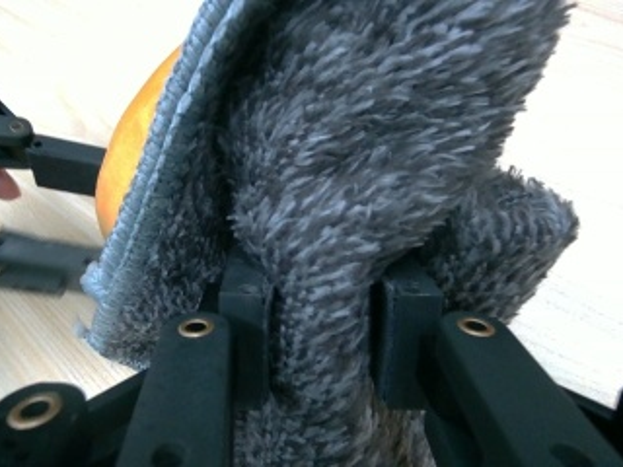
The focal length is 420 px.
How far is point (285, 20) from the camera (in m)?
0.069
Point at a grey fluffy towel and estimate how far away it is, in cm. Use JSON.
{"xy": [341, 104], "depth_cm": 6.8}
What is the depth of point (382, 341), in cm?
7.6
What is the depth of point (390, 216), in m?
0.071
